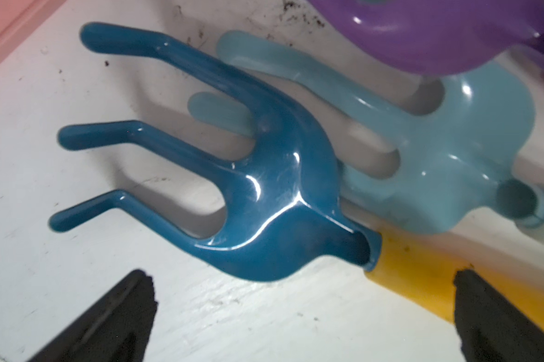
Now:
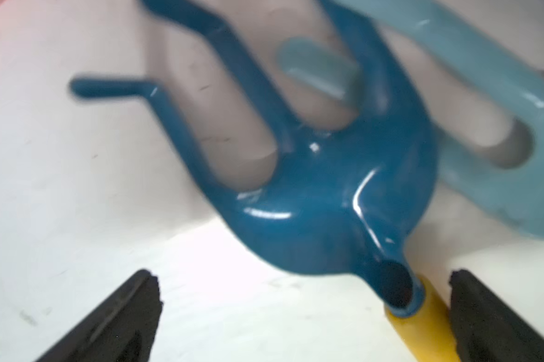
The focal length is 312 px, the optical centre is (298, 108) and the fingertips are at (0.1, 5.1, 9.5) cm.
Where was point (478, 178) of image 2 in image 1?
[365, 188]
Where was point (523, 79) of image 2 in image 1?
[382, 108]
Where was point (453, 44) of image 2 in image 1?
[326, 86]
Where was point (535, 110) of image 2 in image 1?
[395, 130]
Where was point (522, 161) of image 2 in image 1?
[394, 171]
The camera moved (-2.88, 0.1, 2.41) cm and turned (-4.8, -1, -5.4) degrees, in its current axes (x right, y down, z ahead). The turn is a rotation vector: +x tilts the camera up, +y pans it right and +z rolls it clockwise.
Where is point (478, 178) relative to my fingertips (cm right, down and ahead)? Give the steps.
In image 1: (365, 188)
Lens distortion: small
Without the rotation = (365, 188) rotated by (4.8, 1, 5.4) degrees = (363, 167)
Parallax in x = 363 - 478 = -115 px
Pixels from centre = 363 - 298 = 65 px
Depth = (focal length · move right - pixels from centre · move ahead) / parallax = (312 · (-2.88) - 65 · 2.41) / (-115) = (-898.56 - 156.65) / (-115) = -1055.21 / (-115) = 9.2 cm
Right of the camera ≈ 5.3 cm
Down from the camera ≈ 1.9 cm
From the fingertips = (right, down, depth) - fingertips = (5.3, 1.9, 9.2) - (0.1, 5.1, 9.5) = (5.2, -3.2, -0.3) cm
Would the fingertips close on that exact spot? no
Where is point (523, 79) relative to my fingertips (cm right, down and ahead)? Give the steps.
In image 1: (382, 108)
Lens distortion: small
Without the rotation = (382, 108) rotated by (4.8, 1, 5.4) degrees = (389, 90)
Parallax in x = 389 - 523 = -134 px
Pixels from centre = 389 - 298 = 91 px
Depth = (focal length · move right - pixels from centre · move ahead) / parallax = (312 · (-2.88) - 91 · 2.41) / (-134) = (-898.56 - 219.31) / (-134) = -1117.87 / (-134) = 8.3 cm
Right of the camera = (x - centre x) · depth / focal length = (523 - 298) · 8.3 / 312 = 6.0 cm
Down from the camera = (y - centre y) · depth / focal length = (79 - 108) · 8.3 / 312 = -0.8 cm
From the fingertips = (right, down, depth) - fingertips = (6.0, -0.8, 8.3) - (0.1, 5.1, 9.5) = (5.9, -5.9, -1.2) cm
Would the fingertips close on that exact spot? no
